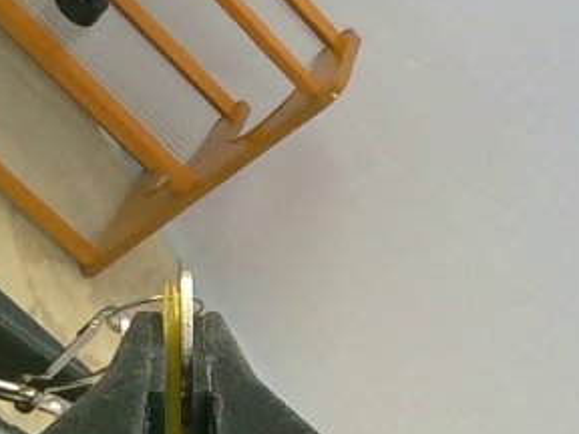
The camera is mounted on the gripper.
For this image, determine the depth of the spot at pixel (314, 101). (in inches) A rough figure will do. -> Approximately 22 inches
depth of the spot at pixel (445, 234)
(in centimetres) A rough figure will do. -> Approximately 71 centimetres
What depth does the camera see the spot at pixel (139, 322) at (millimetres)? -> Approximately 134 millimetres
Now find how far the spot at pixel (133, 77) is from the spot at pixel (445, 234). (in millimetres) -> Approximately 303 millimetres
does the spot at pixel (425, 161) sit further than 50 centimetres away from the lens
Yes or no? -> Yes
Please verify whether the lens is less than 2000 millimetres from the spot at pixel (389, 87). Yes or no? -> Yes
